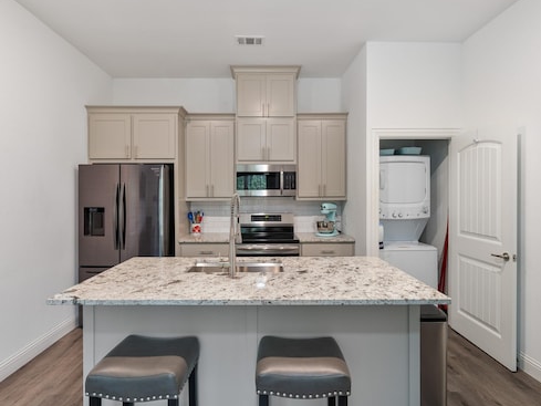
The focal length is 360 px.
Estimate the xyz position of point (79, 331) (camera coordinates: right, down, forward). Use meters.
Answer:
(-1.93, 1.29, 3.62)

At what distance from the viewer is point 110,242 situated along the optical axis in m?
3.67

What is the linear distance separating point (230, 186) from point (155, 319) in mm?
2537

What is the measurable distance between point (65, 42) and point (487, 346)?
4.70m

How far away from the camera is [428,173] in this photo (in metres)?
3.96

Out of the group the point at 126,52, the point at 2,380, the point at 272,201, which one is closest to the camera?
the point at 2,380

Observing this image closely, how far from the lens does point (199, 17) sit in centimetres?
300

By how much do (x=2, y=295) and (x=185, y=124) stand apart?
2529 mm

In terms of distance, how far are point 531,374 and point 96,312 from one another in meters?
3.03

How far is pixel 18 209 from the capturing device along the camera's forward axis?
2.81 m

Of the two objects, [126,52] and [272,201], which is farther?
[272,201]

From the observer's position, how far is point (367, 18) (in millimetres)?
3057

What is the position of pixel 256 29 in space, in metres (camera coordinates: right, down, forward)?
(-0.13, -1.55, 3.23)

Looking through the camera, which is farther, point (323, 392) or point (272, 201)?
point (272, 201)

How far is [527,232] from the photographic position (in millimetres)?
2772

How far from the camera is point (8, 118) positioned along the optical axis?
272 cm

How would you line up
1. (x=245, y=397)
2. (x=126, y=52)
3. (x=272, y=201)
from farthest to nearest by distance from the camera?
(x=272, y=201) → (x=126, y=52) → (x=245, y=397)

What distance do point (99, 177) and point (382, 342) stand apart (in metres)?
3.08

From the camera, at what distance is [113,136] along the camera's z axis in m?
4.01

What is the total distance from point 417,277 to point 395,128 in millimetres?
1541

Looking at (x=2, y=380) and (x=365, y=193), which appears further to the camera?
(x=365, y=193)

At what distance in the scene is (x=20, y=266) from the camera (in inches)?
112

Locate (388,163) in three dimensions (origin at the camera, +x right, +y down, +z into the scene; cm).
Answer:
(126, -42, 388)
